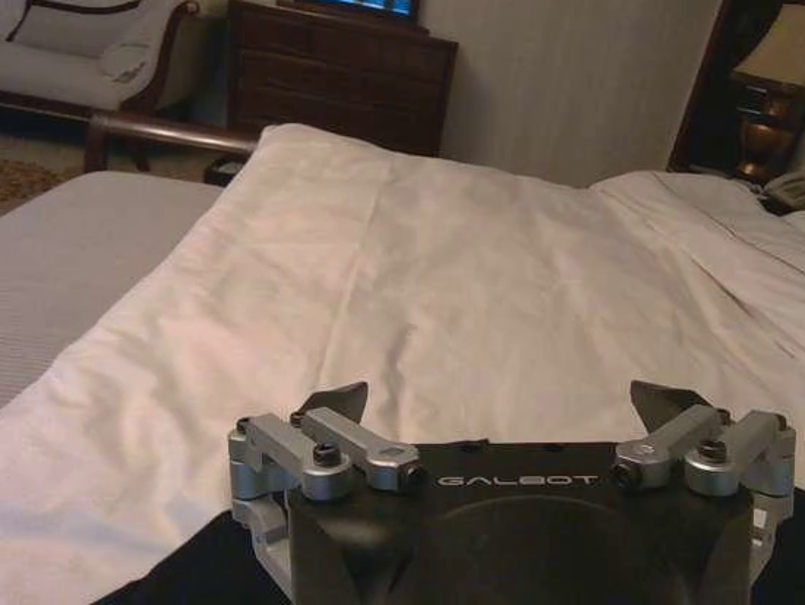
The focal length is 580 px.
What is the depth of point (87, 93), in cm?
272.7
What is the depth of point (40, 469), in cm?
49.0
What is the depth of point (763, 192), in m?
2.320
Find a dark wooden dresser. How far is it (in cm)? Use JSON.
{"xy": [360, 78], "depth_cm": 300.8}
